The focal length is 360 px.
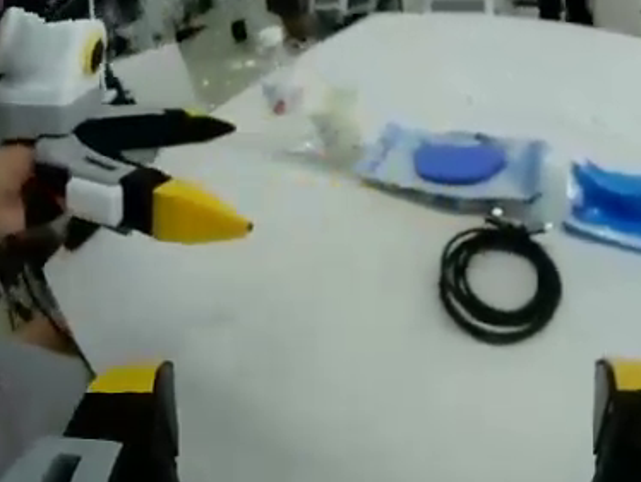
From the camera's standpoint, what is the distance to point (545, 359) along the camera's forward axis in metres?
0.220

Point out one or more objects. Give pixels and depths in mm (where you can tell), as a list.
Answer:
- cable (499, 282)
- cup (333, 119): 408 mm

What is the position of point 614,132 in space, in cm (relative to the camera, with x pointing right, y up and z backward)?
(39.2, 14.1, -35.5)

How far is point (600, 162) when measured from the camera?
0.329 m

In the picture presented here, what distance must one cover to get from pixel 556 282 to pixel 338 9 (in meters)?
2.992

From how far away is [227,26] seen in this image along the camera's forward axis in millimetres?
4646

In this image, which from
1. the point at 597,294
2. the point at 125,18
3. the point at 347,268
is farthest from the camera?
the point at 125,18

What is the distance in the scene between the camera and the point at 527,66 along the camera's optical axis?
1.771 ft

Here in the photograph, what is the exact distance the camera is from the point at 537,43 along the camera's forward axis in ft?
2.000

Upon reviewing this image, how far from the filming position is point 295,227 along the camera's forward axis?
0.399 meters

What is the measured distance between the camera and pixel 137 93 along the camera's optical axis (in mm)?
1739

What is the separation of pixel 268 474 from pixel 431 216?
11.01 inches

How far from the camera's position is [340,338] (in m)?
0.290

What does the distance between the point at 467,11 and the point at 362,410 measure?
2536 mm

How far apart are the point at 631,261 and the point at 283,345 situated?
0.321m

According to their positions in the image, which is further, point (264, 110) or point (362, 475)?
point (264, 110)

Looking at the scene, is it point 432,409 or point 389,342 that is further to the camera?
point 389,342

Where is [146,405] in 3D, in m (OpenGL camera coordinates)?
(-0.048, -0.045, -0.083)
